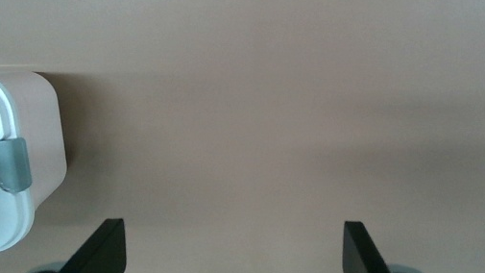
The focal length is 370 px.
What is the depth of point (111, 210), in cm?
61.9
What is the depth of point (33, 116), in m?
0.49
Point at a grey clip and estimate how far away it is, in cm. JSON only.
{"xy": [10, 164], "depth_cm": 43.8}
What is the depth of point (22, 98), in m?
0.47
